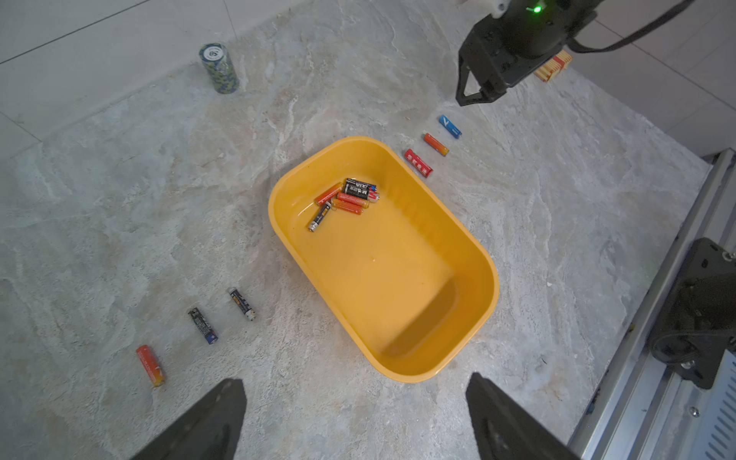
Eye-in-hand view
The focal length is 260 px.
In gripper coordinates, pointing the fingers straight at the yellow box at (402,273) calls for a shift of 5.3 cm to the right and 9.4 cm down.
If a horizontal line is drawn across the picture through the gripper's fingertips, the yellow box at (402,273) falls above it.
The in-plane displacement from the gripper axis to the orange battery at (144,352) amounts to 22.0 cm to the left and 12.8 cm down.
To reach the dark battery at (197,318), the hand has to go left.
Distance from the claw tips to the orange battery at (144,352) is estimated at 28.2 cm.
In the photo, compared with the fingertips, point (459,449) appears lower.
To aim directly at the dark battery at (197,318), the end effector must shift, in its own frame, down.
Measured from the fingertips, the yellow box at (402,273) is 23.1 cm away.
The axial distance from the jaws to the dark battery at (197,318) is 15.0 cm.
